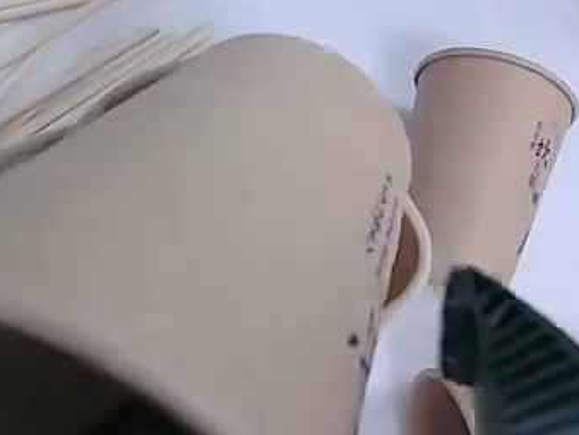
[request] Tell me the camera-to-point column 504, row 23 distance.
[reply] 420 mm.
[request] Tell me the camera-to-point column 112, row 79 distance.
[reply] 393 mm.
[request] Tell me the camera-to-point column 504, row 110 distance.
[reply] 313 mm.
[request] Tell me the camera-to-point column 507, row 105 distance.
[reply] 314 mm.
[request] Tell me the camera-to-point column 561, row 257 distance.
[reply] 367 mm.
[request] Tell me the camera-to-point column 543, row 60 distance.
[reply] 411 mm.
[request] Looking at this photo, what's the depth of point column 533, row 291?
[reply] 360 mm.
